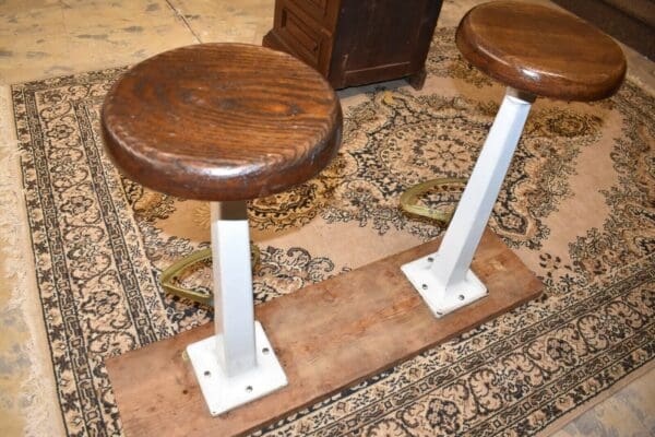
Input: Ignore everything else; how wide is the wooden stool at pixel (226, 165)?
Output: ~31 centimeters
Input: How wide must the gripper open to fit around the white base plate at pixel (238, 384)?
Output: ~18 centimeters
Input: Tell which is farther away: the wooden stool at pixel (226, 165) or the brass footrest ring at pixel (187, 264).
Output: the brass footrest ring
